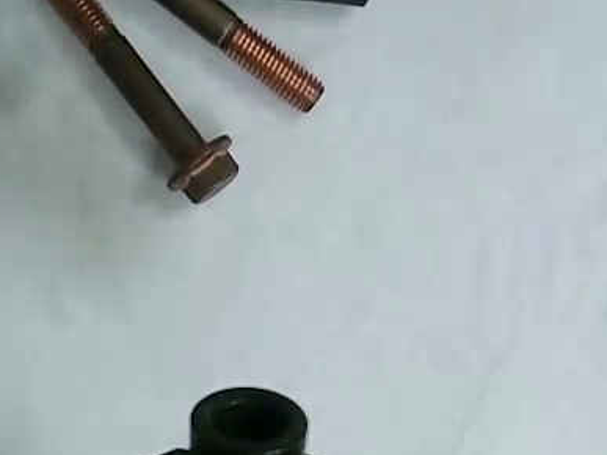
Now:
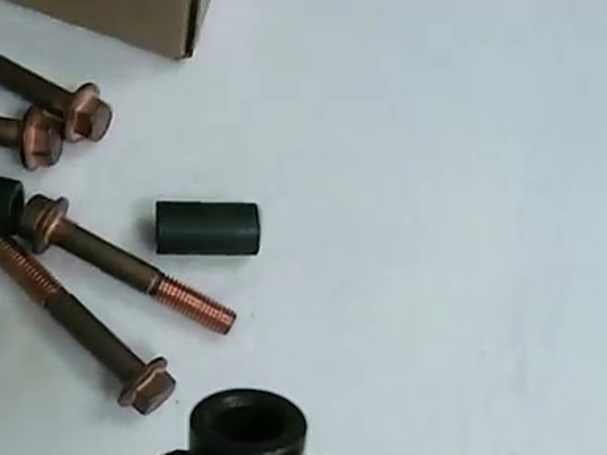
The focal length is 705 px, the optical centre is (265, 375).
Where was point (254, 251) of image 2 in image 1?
[361, 3]
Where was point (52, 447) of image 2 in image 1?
[90, 228]
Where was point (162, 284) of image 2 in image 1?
[237, 35]
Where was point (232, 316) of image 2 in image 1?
[319, 89]
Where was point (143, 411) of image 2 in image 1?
[196, 200]
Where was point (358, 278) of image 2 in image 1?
[489, 55]
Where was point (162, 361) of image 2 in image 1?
[225, 141]
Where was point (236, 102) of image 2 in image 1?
out of view
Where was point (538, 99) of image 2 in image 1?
out of view
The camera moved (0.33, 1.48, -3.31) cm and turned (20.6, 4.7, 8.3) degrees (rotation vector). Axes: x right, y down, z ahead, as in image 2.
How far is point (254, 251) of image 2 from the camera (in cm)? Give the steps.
Match in image 1: (361, 3)
Lens distortion: small
Corrected for the turn = (361, 3) rotated by (-20.6, -4.7, -8.3) degrees = (264, 282)
Parallax in y = 282 - 251 = 31 px
Pixels from centre = 282 - 375 = -93 px
Depth = (focal length * move down - pixels from centre * move ahead) / parallax = (705 * 1.48 - (-93) * (-3.31)) / 31 = (1043.4 - 307.83) / 31 = 735.57 / 31 = 23.7 cm
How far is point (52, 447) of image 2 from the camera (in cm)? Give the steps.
Match in image 1: (90, 228)
Lens distortion: small
Corrected for the turn = (90, 228) rotated by (-20.6, -4.7, -8.3) degrees = (26, 515)
Parallax in y = 515 - 447 = 68 px
Pixels from centre = 515 - 375 = 140 px
Depth = (focal length * move down - pixels from centre * move ahead) / parallax = (705 * 1.48 - 140 * (-3.31)) / 68 = (1043.4 - (-463.4)) / 68 = 1506.8 / 68 = 22.2 cm
